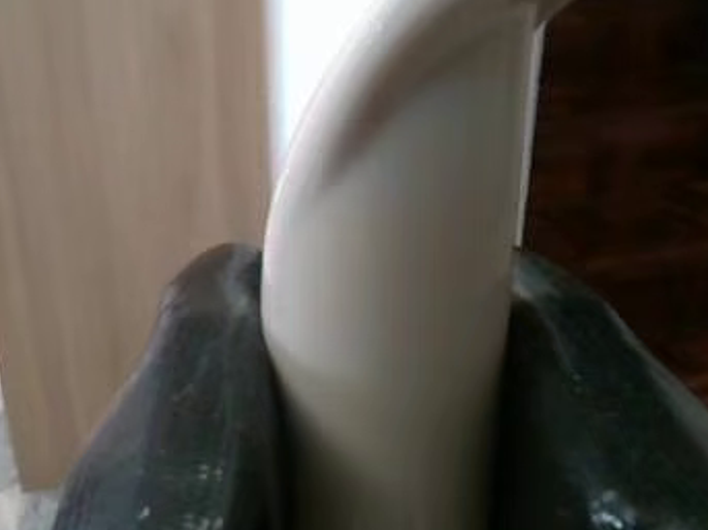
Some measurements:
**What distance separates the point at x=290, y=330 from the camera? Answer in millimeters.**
about 67 millimeters

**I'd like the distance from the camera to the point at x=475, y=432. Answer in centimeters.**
about 7.1 centimeters

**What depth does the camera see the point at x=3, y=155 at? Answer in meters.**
about 1.097 meters

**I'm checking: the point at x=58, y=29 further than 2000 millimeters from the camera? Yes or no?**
no

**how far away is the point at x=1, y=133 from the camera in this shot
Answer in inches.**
about 42.7 inches

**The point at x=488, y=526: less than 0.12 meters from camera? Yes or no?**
yes

